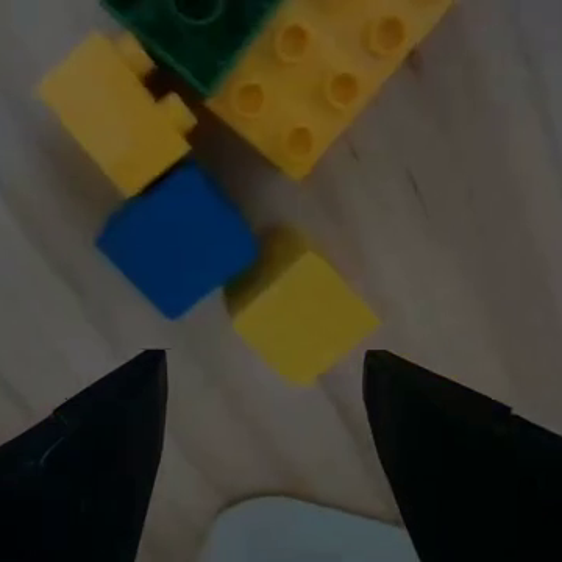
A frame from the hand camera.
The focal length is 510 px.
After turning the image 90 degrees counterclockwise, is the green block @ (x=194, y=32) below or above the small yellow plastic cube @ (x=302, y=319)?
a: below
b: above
a: below
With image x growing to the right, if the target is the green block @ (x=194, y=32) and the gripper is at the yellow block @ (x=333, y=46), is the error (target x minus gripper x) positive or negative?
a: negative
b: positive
a: negative
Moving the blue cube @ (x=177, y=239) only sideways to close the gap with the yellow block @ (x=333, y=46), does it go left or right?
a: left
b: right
b: right
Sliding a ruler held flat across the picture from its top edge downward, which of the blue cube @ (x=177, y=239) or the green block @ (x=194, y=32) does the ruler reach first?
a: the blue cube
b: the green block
b: the green block
